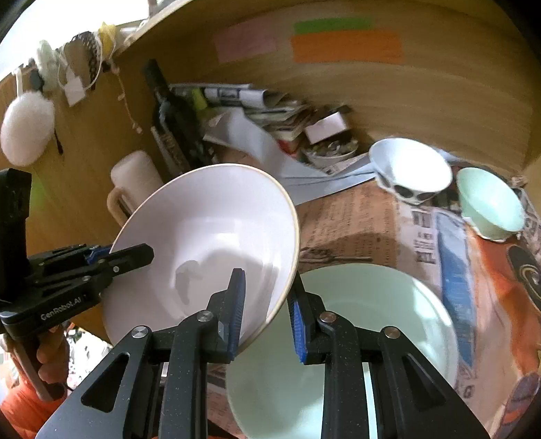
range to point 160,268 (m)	0.167
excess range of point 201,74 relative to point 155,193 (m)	0.243
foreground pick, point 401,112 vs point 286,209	point 286,209
